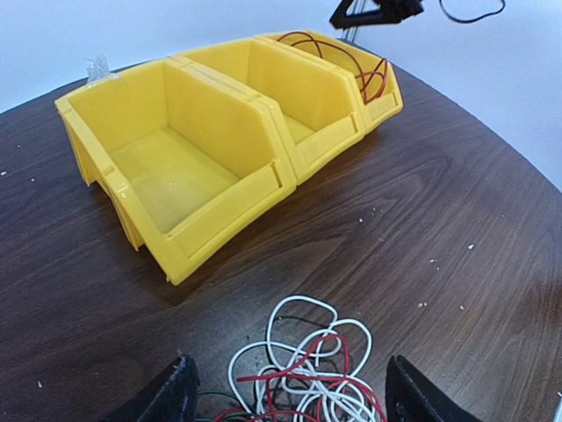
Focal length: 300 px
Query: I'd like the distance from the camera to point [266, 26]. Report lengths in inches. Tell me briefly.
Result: I'd estimate 21.2in.
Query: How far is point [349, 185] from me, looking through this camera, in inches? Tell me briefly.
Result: Somewhere near 11.2in.
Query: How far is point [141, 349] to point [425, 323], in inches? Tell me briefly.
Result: It's about 8.0in.
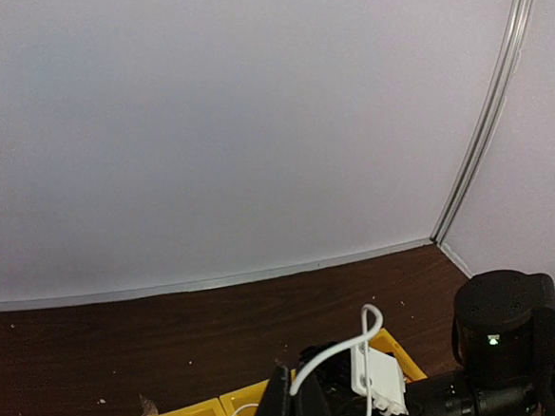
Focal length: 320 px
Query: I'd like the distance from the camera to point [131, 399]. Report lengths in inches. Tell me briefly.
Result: I'd estimate 13.3in.
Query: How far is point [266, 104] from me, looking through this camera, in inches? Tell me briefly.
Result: Somewhere near 16.8in.
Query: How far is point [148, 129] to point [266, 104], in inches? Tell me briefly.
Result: It's about 6.4in.
